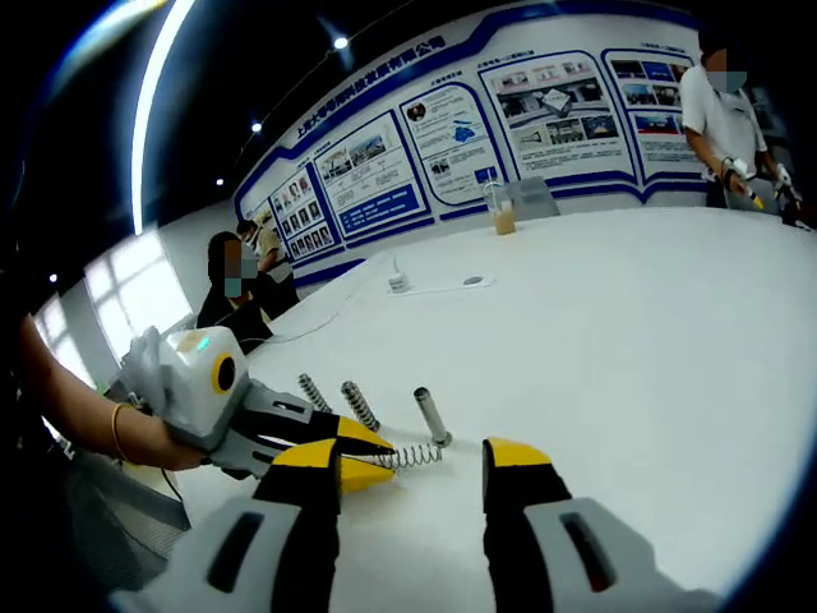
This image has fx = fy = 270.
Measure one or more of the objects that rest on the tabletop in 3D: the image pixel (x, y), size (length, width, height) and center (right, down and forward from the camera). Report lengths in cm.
1. metal cylinder: [423, 397], [1.4, 0.7, 5.8], [2.1, 8.8, 19.3] cm

